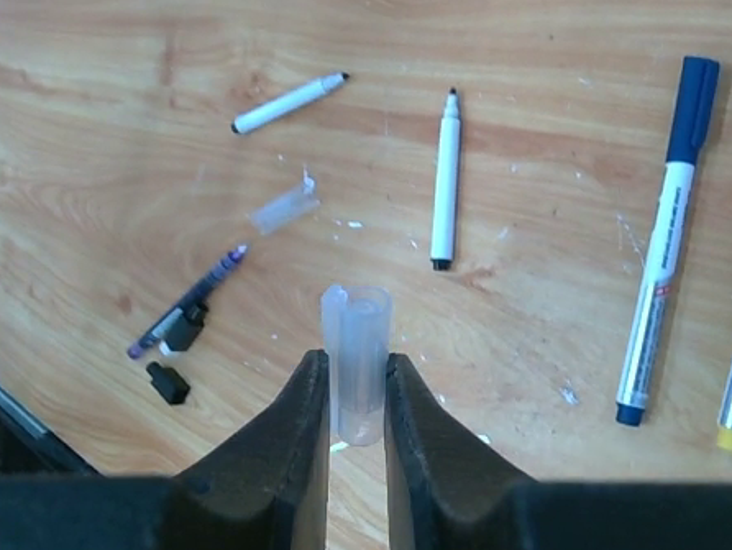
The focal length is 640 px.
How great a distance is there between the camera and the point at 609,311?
9.96 inches

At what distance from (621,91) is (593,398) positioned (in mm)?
125

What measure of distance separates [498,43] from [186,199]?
221mm

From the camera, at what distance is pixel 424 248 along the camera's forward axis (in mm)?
306

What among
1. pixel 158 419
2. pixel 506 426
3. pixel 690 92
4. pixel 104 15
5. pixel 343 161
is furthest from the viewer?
pixel 104 15

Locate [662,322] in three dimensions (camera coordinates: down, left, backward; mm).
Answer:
(18, -110, -236)

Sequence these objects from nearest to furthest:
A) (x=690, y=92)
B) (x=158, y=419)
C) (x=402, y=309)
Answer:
(x=690, y=92) → (x=402, y=309) → (x=158, y=419)

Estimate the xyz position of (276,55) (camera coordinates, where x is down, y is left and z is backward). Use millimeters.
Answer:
(-131, 53, -381)

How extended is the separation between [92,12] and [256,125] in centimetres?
23.8

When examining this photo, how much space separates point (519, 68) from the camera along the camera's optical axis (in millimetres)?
288

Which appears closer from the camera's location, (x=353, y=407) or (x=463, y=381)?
(x=353, y=407)

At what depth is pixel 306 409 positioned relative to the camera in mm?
106

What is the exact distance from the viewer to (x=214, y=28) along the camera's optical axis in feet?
1.37

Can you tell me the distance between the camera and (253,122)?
0.38 metres

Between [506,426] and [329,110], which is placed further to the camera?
[329,110]

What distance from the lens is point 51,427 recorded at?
47.5cm

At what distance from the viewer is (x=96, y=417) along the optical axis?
0.44 m

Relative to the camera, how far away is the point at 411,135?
318 millimetres

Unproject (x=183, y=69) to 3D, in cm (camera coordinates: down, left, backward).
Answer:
(-13.9, 12.4, -43.2)

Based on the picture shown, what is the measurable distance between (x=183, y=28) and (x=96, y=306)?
205 millimetres

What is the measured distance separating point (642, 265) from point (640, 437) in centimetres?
6.6

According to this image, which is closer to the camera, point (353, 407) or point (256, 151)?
point (353, 407)

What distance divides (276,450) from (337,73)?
0.30m
